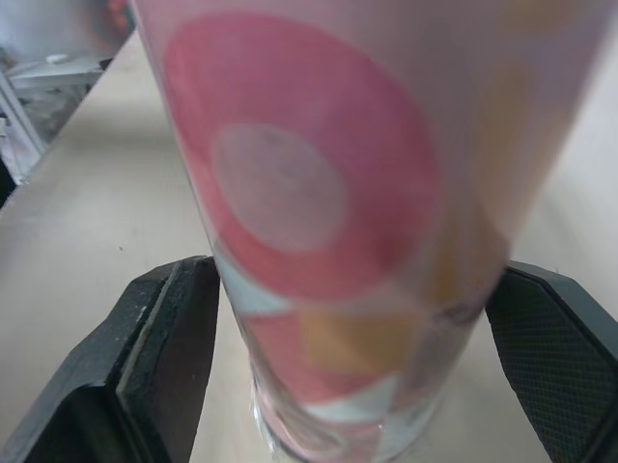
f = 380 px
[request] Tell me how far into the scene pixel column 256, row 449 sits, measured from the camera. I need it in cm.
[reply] About 10.3 cm.
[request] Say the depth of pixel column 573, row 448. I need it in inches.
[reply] Somewhere near 2.5 in.
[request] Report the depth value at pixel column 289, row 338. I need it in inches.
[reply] About 2.6 in from the camera.
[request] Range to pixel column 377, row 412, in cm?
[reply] It's 7.5 cm away.
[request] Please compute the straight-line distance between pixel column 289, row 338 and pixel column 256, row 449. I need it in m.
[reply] Just about 0.056 m.
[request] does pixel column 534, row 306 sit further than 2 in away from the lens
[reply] yes
